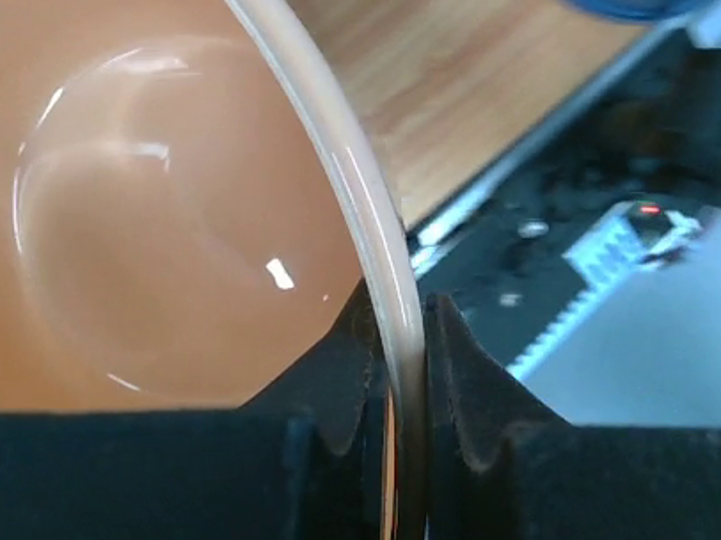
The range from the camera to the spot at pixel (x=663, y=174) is 0.370 meters.
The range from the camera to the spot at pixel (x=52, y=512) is 0.033 meters.
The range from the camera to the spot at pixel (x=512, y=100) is 0.454 meters.
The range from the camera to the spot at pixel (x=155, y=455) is 0.034 meters.
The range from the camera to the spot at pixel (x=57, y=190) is 0.216 meters.
